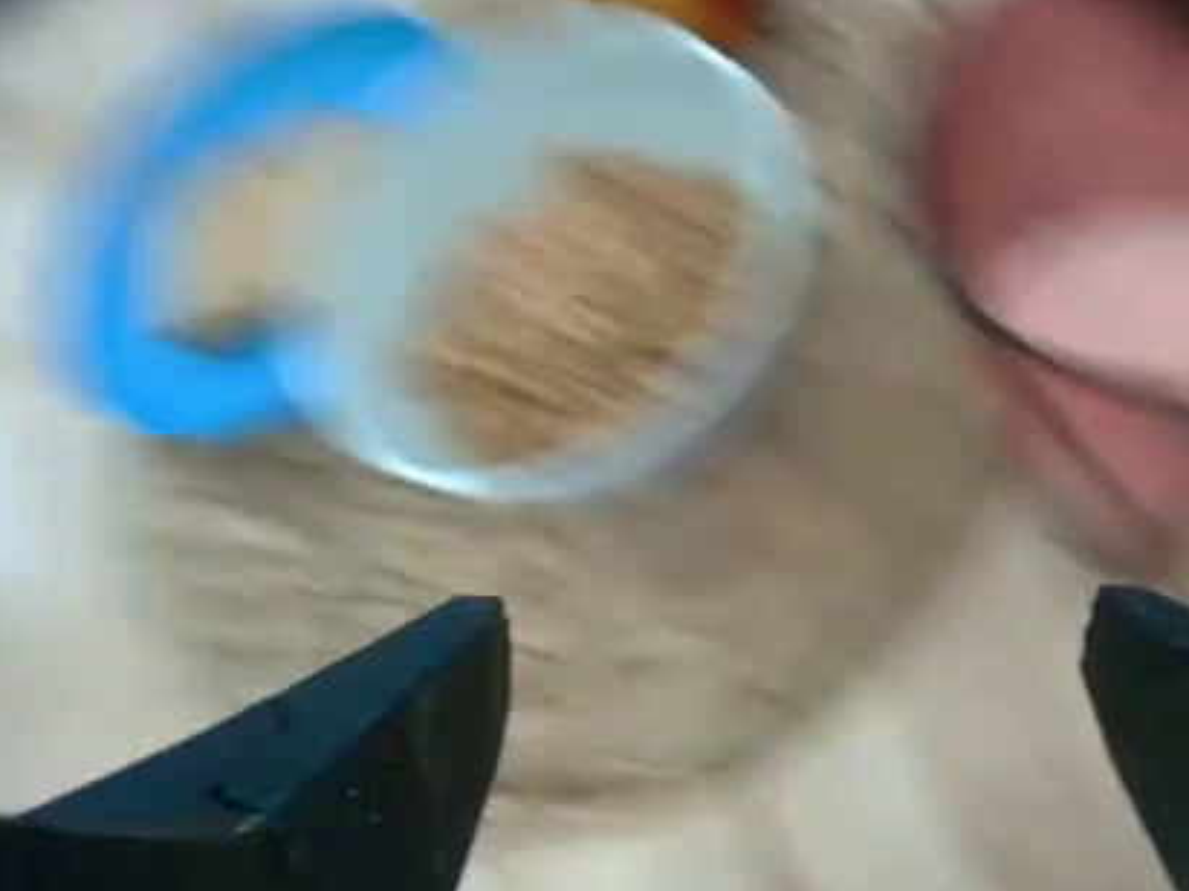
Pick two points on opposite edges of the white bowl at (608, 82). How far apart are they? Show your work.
Actual span ≈ 15.2 cm
Edge pixels: (392, 473), (741, 70)
Span in pixels = √((741 − 392)² + (473 − 70)²) = 533 px
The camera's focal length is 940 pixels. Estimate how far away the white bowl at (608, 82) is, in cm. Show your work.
Distance = focal length × actual span / span in pixels = 940 × 15.2 / 533 = 26.8 cm
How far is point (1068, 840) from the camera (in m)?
0.246
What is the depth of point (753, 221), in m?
0.287
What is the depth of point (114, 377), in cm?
35.7
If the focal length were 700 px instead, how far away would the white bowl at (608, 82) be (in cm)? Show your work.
Distance = focal length × actual span / span in pixels = 700 × 15.2 / 533 = 20.0 cm
